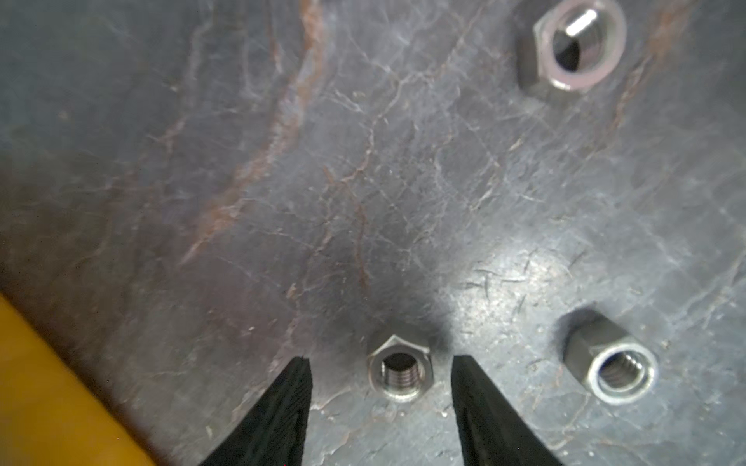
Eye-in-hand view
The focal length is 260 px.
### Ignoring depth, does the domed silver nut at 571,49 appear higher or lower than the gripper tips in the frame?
higher

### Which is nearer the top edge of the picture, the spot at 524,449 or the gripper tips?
the gripper tips

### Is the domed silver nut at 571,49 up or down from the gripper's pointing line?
up

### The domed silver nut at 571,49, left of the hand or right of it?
right

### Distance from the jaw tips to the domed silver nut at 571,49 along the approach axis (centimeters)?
about 3.4 cm

